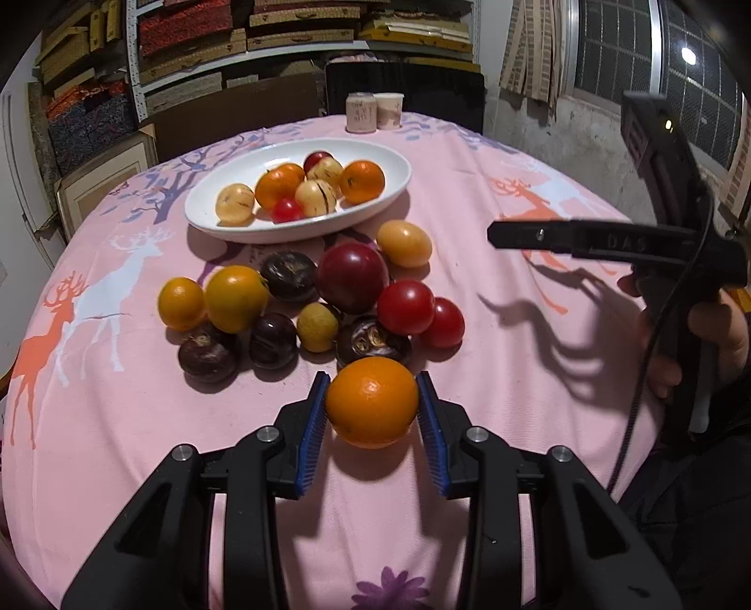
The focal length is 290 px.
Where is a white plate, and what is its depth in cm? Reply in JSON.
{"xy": [246, 168], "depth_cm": 34.0}
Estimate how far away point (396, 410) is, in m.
0.10
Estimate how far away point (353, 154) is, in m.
0.36
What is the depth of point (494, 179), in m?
0.36
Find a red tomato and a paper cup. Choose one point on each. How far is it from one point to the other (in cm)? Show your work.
Red tomato: at (405, 310), depth ≈ 13.8 cm
Paper cup: at (389, 102), depth ≈ 50.9 cm
Difference across the image ≈ 45.0 cm
Depth difference = 50.9 − 13.8 = 37.1 cm
Total distance = √(difference across the image² + depth difference²) = √(45.0² + 37.1²) = 58.3 cm
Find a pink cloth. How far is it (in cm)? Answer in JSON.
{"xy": [543, 369], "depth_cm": 15.0}
